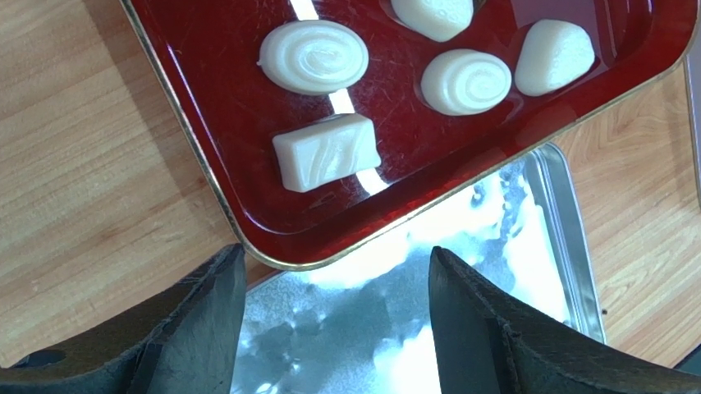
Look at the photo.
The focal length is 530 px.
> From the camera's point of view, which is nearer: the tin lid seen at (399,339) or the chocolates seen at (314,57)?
The chocolates
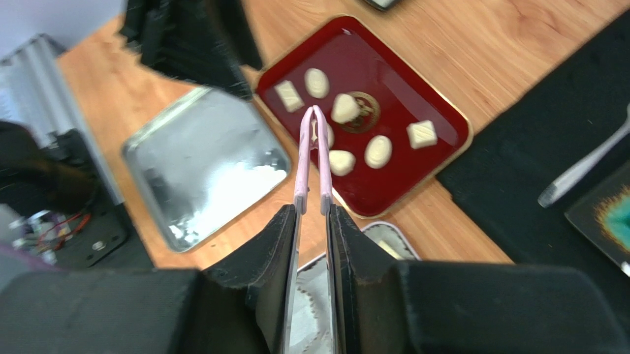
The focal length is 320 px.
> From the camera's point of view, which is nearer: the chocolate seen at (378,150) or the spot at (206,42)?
The spot at (206,42)
